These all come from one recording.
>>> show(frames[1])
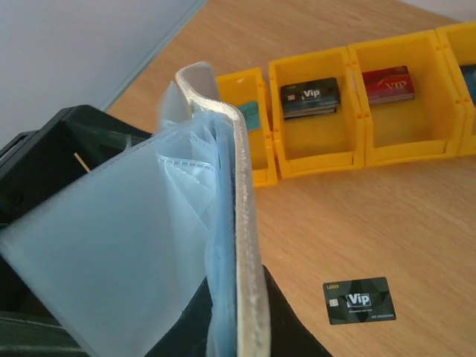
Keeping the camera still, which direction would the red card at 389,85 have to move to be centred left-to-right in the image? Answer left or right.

Left.

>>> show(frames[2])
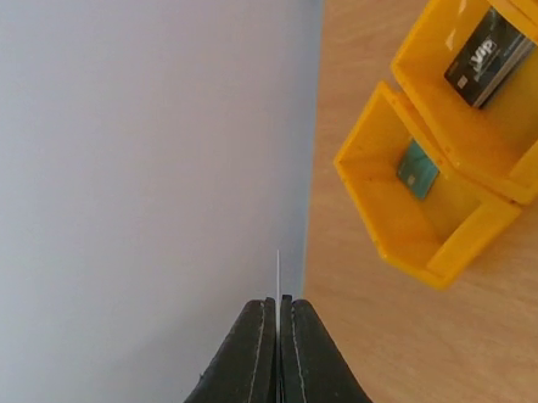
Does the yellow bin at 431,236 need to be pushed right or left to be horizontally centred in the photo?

Left.

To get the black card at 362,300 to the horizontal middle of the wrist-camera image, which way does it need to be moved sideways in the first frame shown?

Left.

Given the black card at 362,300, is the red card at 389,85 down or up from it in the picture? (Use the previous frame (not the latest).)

Up.

